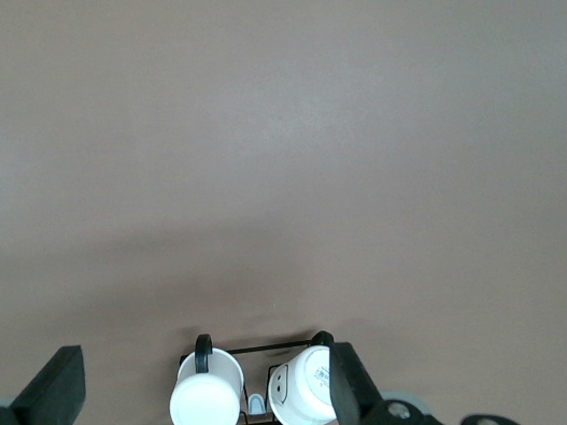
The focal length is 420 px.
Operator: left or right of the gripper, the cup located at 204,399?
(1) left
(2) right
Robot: (1)
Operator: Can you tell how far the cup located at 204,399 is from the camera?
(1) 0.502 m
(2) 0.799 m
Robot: (1)
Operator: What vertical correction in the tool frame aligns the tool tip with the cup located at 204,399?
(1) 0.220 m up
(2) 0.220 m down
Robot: (2)
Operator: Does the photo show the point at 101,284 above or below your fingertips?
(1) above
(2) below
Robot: (1)
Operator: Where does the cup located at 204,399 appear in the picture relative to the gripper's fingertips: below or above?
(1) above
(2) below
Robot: (2)
